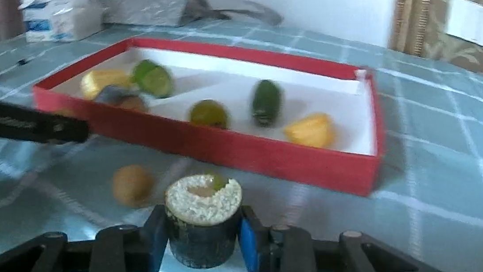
If two balls were rolled at equal speed straight from the camera, one to the dark cut cylinder @ (196, 246) and one to the small brown ball @ (132, 183), which object would be hit later, the dark cut cylinder @ (196, 246) or the small brown ball @ (132, 183)?
(A) the small brown ball
(B) the dark cut cylinder
A
In pixel coordinates where y counts downward from the top row, which of the small brown ball @ (132, 183) or the dark cut cylinder @ (196, 246) has the larger y value?
(A) the small brown ball
(B) the dark cut cylinder
B
